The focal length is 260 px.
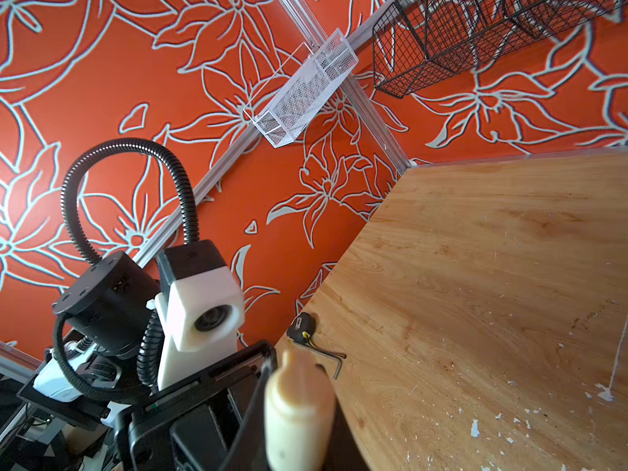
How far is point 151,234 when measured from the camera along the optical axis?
62.4 centimetres

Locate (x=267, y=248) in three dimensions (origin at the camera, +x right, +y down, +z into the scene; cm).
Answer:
(-14.0, 3.5, 76.3)

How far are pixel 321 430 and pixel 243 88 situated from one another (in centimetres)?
75.4

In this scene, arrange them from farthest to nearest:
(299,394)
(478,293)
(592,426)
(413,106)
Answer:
1. (413,106)
2. (478,293)
3. (592,426)
4. (299,394)

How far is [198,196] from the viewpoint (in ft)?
2.108

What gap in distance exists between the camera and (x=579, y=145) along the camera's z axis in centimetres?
53.6

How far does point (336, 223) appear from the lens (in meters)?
0.855

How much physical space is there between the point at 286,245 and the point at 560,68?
65.7cm

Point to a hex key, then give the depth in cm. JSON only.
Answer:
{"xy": [327, 354], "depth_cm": 61.1}

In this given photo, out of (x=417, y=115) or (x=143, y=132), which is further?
(x=417, y=115)

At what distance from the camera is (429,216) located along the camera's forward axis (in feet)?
2.217

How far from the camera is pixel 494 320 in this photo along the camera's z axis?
435mm

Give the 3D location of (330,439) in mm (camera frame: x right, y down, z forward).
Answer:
(4, 45, 64)

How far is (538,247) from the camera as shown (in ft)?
1.509

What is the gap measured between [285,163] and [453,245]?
18.29 inches

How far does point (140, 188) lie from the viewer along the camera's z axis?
600 millimetres

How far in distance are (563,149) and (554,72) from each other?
0.511 feet

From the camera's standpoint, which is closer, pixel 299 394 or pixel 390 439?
pixel 299 394
